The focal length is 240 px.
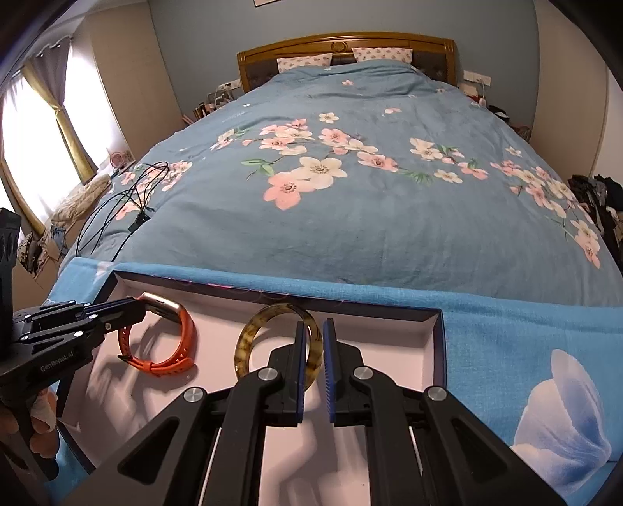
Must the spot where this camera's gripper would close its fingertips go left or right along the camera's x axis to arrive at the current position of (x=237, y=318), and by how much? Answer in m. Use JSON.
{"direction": "left", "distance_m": 0.056}

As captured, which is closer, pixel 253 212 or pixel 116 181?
pixel 253 212

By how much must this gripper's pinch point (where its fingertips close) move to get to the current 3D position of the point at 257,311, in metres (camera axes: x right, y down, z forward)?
(-0.039, -0.007, 0.031)

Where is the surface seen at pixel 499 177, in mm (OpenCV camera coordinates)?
(424, -209, 389)

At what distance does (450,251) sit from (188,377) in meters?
0.315

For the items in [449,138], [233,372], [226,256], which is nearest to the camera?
[233,372]

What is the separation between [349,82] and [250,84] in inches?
41.37

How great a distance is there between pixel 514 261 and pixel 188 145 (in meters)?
1.097

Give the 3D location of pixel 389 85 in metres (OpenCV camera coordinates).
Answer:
(0.437, -1.056, 1.015)

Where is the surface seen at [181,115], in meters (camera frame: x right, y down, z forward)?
(-1.507, -1.777, 2.018)

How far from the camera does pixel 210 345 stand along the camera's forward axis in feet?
0.519

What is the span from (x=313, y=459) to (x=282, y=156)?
0.455 meters

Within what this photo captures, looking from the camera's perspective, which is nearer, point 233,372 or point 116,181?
point 233,372

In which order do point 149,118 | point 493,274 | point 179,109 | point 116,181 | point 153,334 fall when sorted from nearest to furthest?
point 153,334 < point 493,274 < point 116,181 < point 149,118 < point 179,109

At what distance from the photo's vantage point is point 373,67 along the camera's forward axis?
1119 millimetres

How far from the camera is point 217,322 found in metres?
0.169

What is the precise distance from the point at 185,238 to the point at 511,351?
0.441 metres

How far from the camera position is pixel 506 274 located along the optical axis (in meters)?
0.247

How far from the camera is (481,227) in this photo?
289mm

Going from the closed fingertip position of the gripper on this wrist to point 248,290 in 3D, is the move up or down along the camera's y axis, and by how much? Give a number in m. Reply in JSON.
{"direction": "up", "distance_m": 0.023}

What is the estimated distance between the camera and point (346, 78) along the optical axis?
45.01 inches

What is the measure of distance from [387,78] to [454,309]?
1.533m

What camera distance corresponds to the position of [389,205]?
1.057 feet

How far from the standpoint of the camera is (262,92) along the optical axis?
119.1 cm

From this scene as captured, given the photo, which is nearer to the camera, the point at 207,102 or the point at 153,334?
the point at 153,334

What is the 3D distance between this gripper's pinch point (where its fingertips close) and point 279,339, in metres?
0.035

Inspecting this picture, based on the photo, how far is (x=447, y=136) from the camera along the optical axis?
550 millimetres
